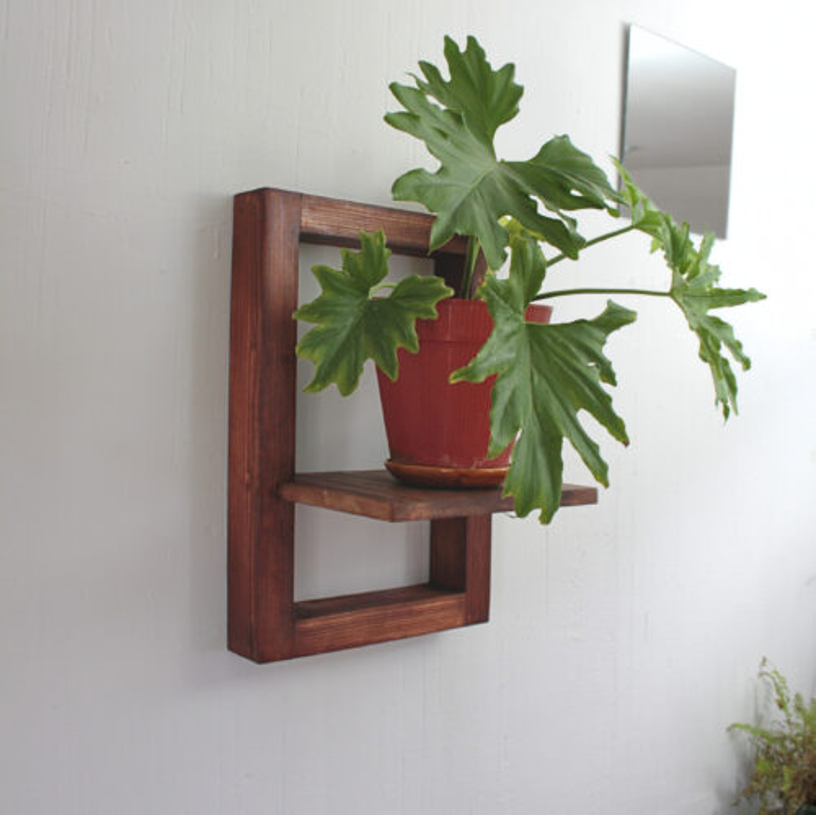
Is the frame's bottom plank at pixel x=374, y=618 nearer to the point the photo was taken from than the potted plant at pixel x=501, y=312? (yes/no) no
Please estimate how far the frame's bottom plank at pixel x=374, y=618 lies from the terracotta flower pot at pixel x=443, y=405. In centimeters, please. 21.0
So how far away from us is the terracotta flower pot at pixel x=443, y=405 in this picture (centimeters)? 121.1
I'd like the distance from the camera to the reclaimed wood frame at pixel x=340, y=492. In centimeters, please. 118.6
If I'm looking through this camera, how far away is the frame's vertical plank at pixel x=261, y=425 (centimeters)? 121.7
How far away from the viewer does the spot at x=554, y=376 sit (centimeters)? 111.8
